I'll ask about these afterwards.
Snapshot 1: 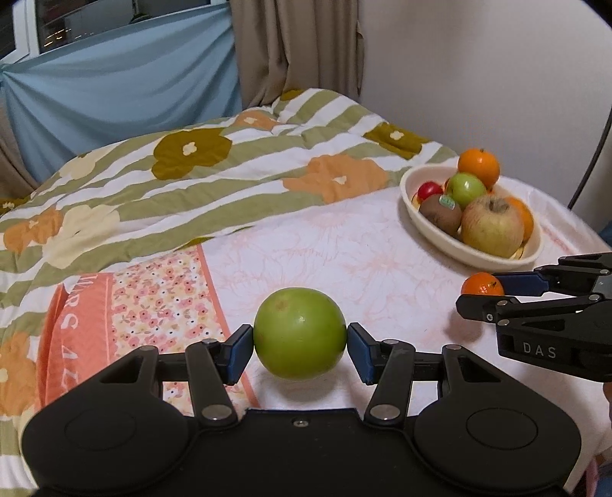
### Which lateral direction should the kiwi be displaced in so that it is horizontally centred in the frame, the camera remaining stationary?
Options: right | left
left

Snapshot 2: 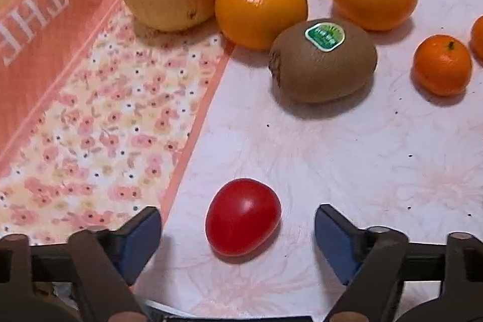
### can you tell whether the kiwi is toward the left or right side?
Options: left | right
right

